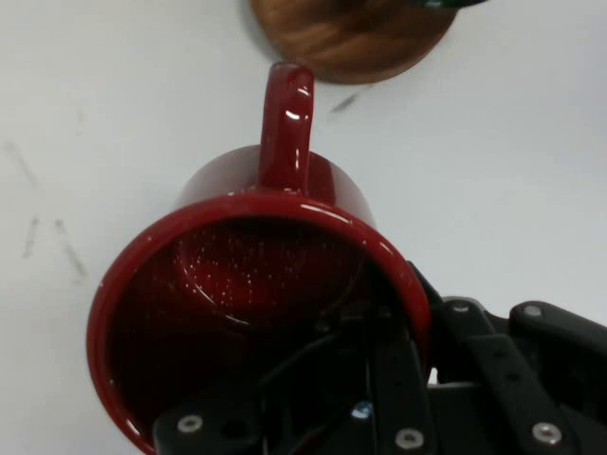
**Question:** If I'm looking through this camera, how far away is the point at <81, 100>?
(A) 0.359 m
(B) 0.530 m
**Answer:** (A) 0.359 m

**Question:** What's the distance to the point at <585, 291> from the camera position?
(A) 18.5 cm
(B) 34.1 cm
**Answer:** (B) 34.1 cm

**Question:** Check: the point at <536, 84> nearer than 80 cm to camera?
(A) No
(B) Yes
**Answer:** (B) Yes

